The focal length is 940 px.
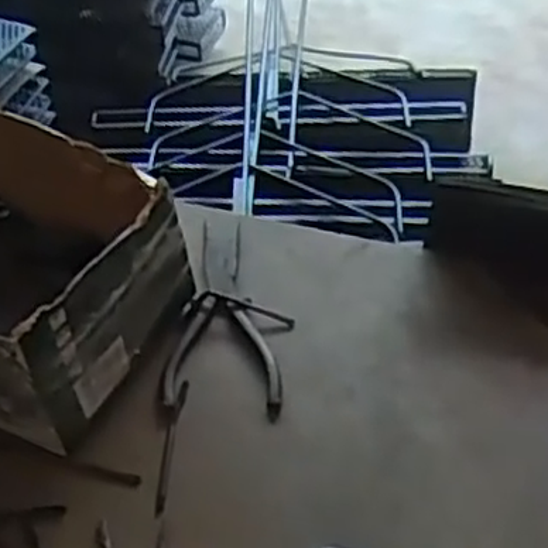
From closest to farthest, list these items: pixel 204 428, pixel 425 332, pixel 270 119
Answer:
1. pixel 204 428
2. pixel 425 332
3. pixel 270 119

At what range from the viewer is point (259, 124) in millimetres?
1596

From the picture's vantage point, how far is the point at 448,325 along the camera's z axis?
26.74 inches

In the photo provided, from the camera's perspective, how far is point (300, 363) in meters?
0.647

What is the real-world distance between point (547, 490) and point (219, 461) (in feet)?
0.633

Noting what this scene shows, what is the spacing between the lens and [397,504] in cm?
55.8

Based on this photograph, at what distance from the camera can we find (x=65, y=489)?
58.2 cm

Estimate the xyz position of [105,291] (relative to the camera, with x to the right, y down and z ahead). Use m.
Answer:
(-0.106, 0.011, 0.587)

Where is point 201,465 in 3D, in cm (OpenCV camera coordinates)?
(-4.5, 11.9, 58.8)

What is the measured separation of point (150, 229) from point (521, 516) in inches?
11.18

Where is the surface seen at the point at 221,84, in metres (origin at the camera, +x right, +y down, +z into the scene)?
(-0.098, -0.352, 1.731)

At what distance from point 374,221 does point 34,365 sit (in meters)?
0.915

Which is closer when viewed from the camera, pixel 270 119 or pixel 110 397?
pixel 110 397

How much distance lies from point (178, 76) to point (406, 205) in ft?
1.945

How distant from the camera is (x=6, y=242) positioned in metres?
0.717

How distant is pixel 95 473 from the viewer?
1.928ft

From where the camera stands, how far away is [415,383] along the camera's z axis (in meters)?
0.635

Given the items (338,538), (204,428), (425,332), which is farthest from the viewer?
(425,332)

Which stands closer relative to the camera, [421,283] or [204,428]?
[204,428]

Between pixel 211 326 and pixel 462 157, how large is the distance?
954mm

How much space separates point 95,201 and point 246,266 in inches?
5.13

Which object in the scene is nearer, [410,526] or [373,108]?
[410,526]

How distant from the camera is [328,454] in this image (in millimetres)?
591
